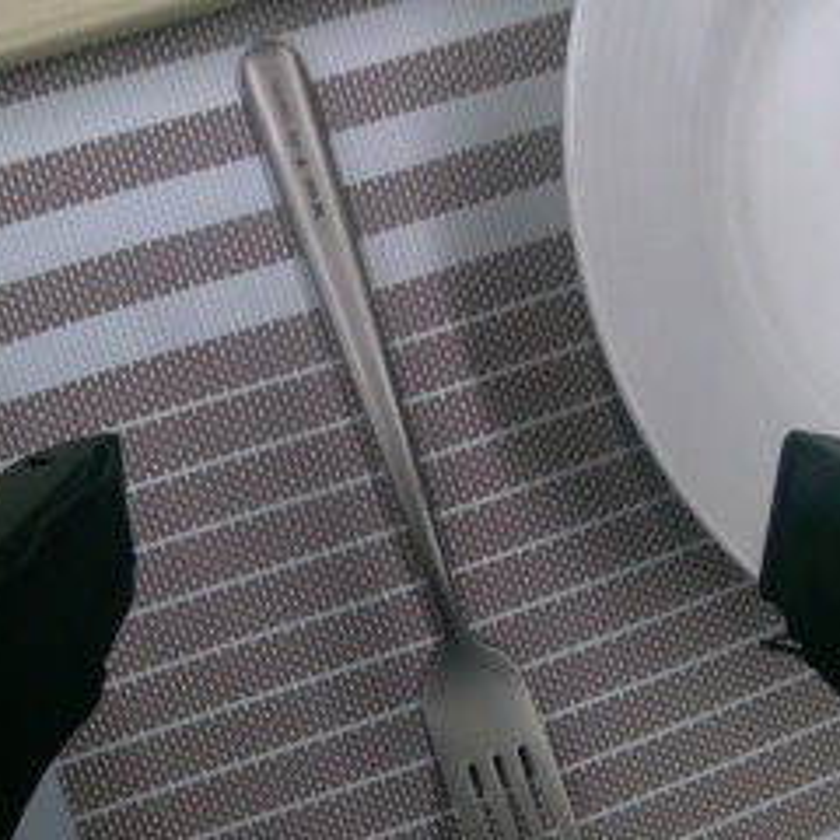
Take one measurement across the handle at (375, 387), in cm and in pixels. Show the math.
Real span ≈ 12.9 cm
Edge pixels: (262, 47), (458, 635)
Span in pixels = √((458 − 262)² + (635 − 47)²) = 620 px
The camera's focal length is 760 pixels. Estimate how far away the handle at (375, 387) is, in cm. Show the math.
Depth = focal length × real span / span in pixels = 760 × 12.9 / 620 = 15.8 cm
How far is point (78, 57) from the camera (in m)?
0.15
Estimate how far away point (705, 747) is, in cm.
17.7
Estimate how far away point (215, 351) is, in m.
0.16
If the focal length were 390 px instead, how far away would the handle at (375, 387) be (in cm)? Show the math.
Depth = focal length × real span / span in pixels = 390 × 12.9 / 620 = 8.1 cm
